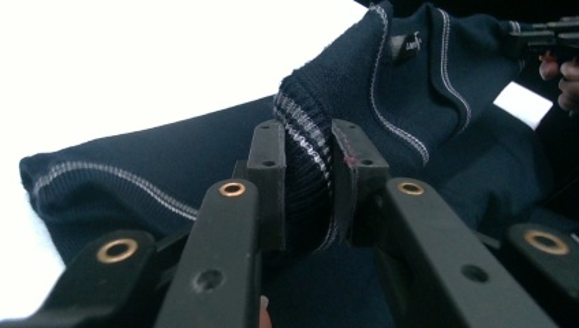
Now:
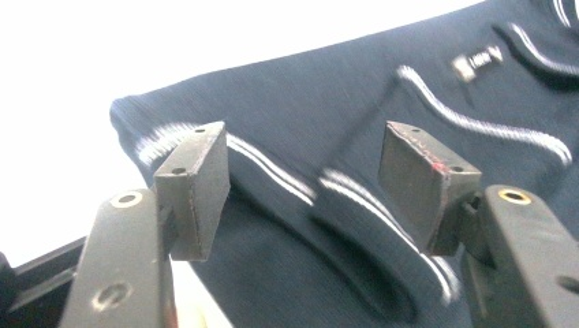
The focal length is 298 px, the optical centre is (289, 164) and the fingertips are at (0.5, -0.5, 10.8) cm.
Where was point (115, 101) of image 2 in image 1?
[23, 160]
